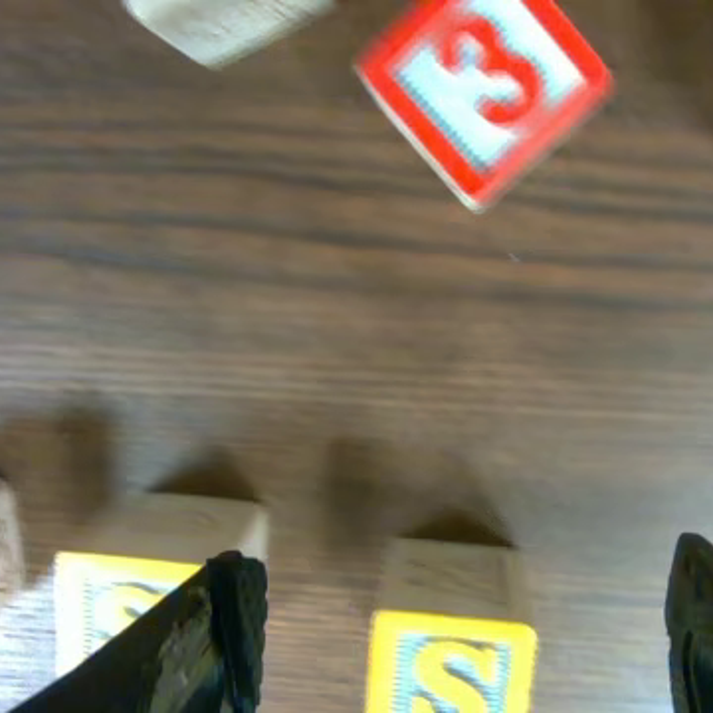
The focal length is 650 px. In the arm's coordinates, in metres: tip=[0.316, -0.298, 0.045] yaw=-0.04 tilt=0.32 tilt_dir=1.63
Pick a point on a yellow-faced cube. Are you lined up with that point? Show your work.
Yellow-faced cube: at (454, 634)
Where the gripper would land: (448, 475)
Gap right in the image ≈ 0.002 m
Gap up in the image ≈ -0.022 m
Image right, in the arm's axes = (cos(yaw), sin(yaw)) = (cos(-0.04), sin(-0.04)) = (0.999, -0.040)
Image up, in the arm's axes = (-sin(yaw), cos(yaw)) = (0.040, 0.999)
Move = gap right × image right + gap up × image up = 0.002 × (0.999, -0.040) + (-0.022) × (0.040, 0.999) = (0.001, -0.022) m
Target = tip + move = (0.316, -0.298) + (0.001, -0.022) = (0.317, -0.320) m
Length of the move = √(0.001² + (-0.022)²) = 0.022 m
Lined up (within 0.02 m)? 0.022 ≥ 0.02, so no
